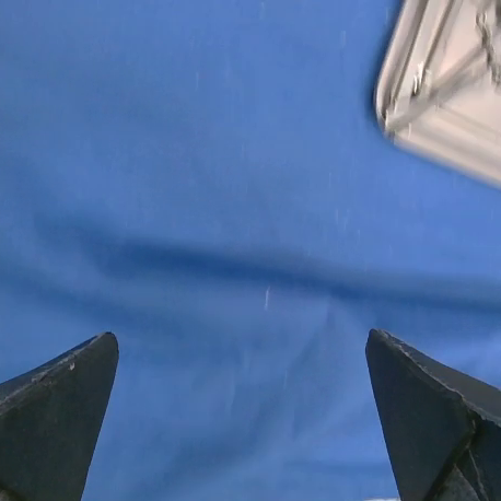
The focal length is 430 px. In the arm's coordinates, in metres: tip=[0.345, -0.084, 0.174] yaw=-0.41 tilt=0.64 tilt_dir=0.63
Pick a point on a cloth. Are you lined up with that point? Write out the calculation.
Cloth: pixel (177, 179)
Where the gripper would land, going straight down: (168, 236)
Gap right in the image ≈ 0.007 m
Gap up in the image ≈ 0.038 m
Image right, in the arm's axes = (cos(yaw), sin(yaw)) = (cos(-0.41), sin(-0.41)) = (0.917, -0.399)
Image up, in the arm's axes = (-sin(yaw), cos(yaw)) = (0.399, 0.917)
Move = gap right · image right + gap up · image up = 0.007 · (0.917, -0.399) + 0.038 · (0.399, 0.917) = (0.022, 0.032) m
New position = tip + move = (0.345, -0.084) + (0.022, 0.032) = (0.367, -0.052) m
Length of the move = √(0.022² + 0.032²) = 0.039 m
Lined up (within 0.02 m)? 0.039 ≥ 0.02, so no
